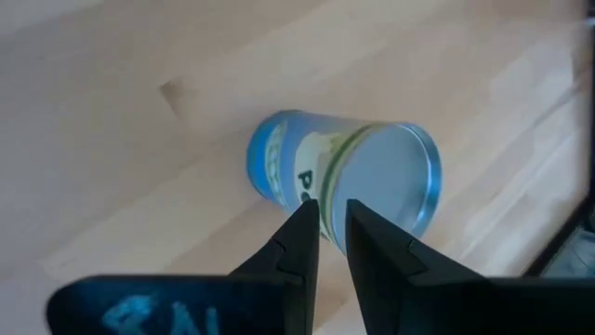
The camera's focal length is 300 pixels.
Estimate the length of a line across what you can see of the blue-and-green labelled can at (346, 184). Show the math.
Actual size ~ 11.7 cm
Edges: (247, 173), (440, 196)
Size in the image = sqrt((440 - 247)**2 + (196 - 173)**2) = 194 px
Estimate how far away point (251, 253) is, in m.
0.220
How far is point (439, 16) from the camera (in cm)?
26.8
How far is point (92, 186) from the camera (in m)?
0.160
